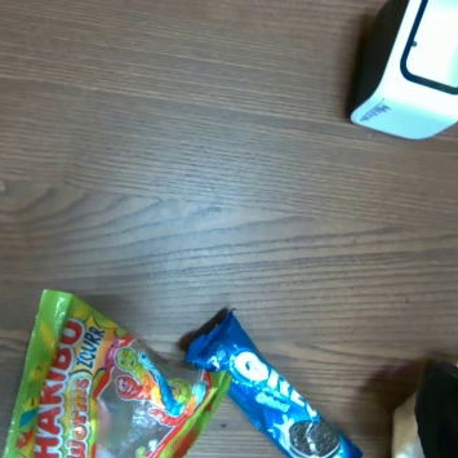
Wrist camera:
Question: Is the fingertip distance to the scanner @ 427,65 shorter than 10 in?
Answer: nope

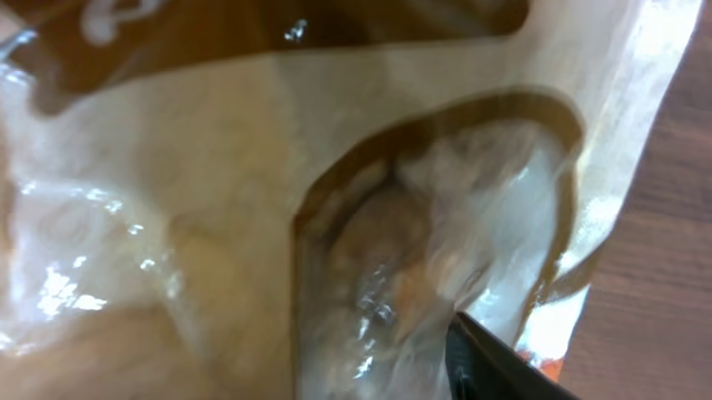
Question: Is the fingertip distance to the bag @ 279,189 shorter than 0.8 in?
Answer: nope

